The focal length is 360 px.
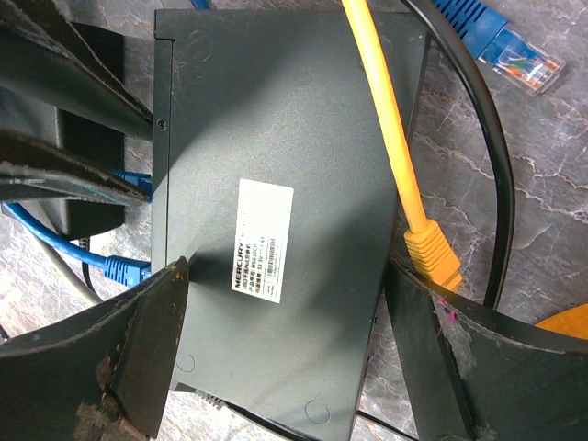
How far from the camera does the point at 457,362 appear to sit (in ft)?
0.285

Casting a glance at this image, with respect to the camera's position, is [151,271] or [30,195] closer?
[30,195]

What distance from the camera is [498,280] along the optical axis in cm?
13.0

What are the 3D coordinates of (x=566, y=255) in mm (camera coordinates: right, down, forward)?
(95, 12, 124)

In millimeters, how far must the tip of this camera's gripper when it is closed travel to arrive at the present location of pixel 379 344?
57

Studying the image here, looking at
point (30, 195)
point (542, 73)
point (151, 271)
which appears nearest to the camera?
point (542, 73)

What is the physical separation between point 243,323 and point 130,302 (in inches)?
2.28

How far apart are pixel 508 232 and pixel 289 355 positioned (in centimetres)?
9.3

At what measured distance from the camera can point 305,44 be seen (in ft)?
0.375

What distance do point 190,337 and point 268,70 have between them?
0.116 meters

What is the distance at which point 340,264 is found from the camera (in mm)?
128

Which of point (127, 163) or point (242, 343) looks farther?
point (127, 163)

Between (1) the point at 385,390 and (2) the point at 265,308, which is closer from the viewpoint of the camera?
(2) the point at 265,308

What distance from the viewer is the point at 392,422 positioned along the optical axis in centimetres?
17.3

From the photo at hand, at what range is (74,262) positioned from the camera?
0.816 ft

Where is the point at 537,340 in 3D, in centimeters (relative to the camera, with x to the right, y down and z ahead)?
(4.9, 2.4, 7.1)

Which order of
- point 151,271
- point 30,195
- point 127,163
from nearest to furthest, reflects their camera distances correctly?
1. point 30,195
2. point 151,271
3. point 127,163

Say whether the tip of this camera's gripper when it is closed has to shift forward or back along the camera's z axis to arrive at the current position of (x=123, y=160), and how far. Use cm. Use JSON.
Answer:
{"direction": "forward", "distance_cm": 5.3}

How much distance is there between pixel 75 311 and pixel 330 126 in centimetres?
24.8

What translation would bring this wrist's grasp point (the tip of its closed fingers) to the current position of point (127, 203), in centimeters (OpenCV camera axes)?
(-6.7, -2.8, 0.0)

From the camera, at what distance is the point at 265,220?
0.134 meters

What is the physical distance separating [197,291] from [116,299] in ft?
0.167

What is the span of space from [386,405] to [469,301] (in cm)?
9.7

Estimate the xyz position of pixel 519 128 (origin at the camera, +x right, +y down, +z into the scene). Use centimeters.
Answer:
(7.6, -3.1, 12.0)

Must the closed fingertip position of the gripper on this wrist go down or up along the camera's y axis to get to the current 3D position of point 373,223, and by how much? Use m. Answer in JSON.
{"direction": "up", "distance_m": 0.020}

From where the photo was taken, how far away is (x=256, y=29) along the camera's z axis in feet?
0.390

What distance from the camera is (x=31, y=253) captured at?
10.58 inches
